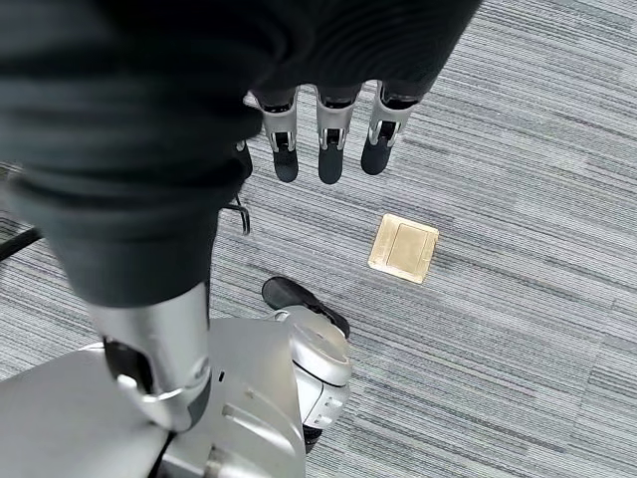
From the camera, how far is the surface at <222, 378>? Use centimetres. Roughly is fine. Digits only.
15
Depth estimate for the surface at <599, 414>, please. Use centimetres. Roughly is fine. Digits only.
56
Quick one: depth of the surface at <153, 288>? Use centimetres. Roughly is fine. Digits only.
7
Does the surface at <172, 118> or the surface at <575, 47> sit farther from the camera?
surface at <575, 47>
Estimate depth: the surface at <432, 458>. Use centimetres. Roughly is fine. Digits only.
57
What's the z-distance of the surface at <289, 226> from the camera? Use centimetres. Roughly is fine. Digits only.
59
